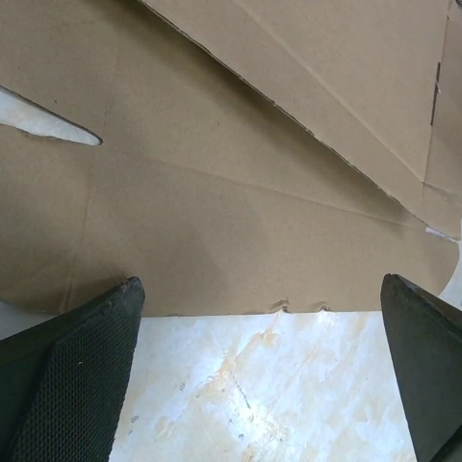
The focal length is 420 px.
L/R of the cardboard @ x=340, y=58 w.r.t. gripper: right
the cardboard @ x=340, y=58 observed depth (m): 0.214
